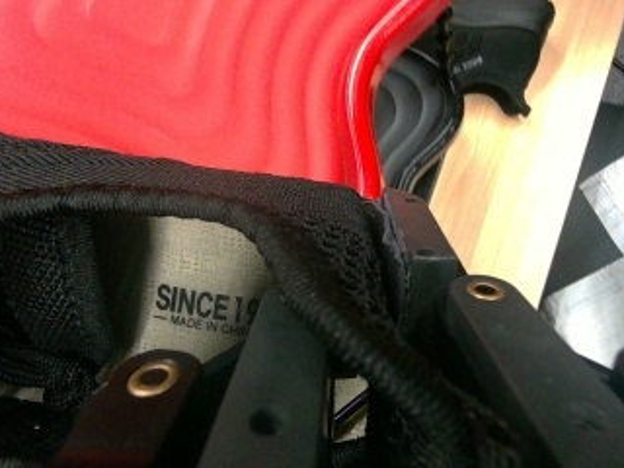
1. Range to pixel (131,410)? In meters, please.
Approx. 0.058 m.
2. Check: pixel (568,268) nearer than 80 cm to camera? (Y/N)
Y.
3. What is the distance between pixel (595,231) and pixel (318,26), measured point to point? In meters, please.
Approx. 0.474 m.
